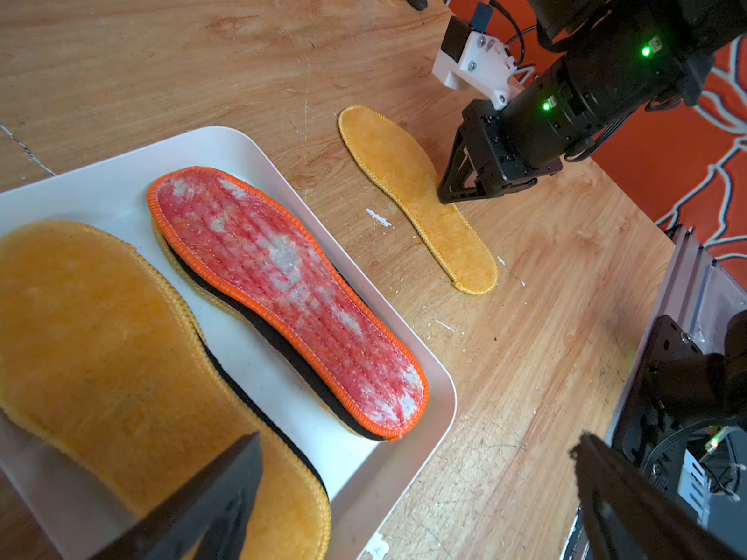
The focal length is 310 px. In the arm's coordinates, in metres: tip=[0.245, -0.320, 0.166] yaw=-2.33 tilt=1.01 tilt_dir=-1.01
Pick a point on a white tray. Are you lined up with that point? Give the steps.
White tray: pixel (367, 471)
Spot straight below the gripper: (336, 450)
Offset right in the picture ~ 0.022 m
Offset up in the picture ~ -0.013 m
Picture right, in the arm's axes = (cos(yaw), sin(yaw)) = (cos(-2.33), sin(-2.33)) = (-0.688, -0.725)
Picture up, in the arm's axes = (-sin(yaw), cos(yaw)) = (0.725, -0.688)
Move = offset right * picture right + offset up * picture up = 0.022 * (-0.688, -0.725) + (-0.013) * (0.725, -0.688) = (-0.025, -0.007) m
Goal = tip + move = (0.245, -0.320) + (-0.025, -0.007) = (0.220, -0.327) m
Distance to move = sqrt((-0.025)**2 + (-0.007)**2) = 0.026 m
Lined up (within 0.02 m)? 0.026 >= 0.02, so no
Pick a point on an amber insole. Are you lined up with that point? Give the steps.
Amber insole: pixel (99, 372)
Spot straight below the gripper: (336, 450)
Offset right in the picture ~ -0.128 m
Offset up in the picture ~ 0.033 m
Picture right, in the arm's axes = (cos(yaw), sin(yaw)) = (cos(-2.33), sin(-2.33)) = (-0.688, -0.725)
Picture up, in the arm's axes = (-sin(yaw), cos(yaw)) = (0.725, -0.688)
Move = offset right * picture right + offset up * picture up = -0.128 * (-0.688, -0.725) + 0.033 * (0.725, -0.688) = (0.112, 0.070) m
Goal = tip + move = (0.245, -0.320) + (0.112, 0.070) = (0.357, -0.250) m
Distance to move = sqrt(0.112**2 + 0.070**2) = 0.132 m
Lined up (within 0.02 m)? 0.132 >= 0.02, so no
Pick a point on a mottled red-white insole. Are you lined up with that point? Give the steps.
Mottled red-white insole: pixel (239, 240)
Spot straight below the gripper: (336, 450)
Offset right in the picture ~ -0.085 m
Offset up in the picture ~ 0.121 m
Picture right, in the arm's axes = (cos(yaw), sin(yaw)) = (cos(-2.33), sin(-2.33)) = (-0.688, -0.725)
Picture up, in the arm's axes = (-sin(yaw), cos(yaw)) = (0.725, -0.688)
Move = offset right * picture right + offset up * picture up = -0.085 * (-0.688, -0.725) + 0.121 * (0.725, -0.688) = (0.146, -0.022) m
Goal = tip + move = (0.245, -0.320) + (0.146, -0.022) = (0.391, -0.342) m
Distance to move = sqrt(0.146**2 + (-0.022)**2) = 0.148 m
Lined up (within 0.02 m)? 0.148 >= 0.02, so no
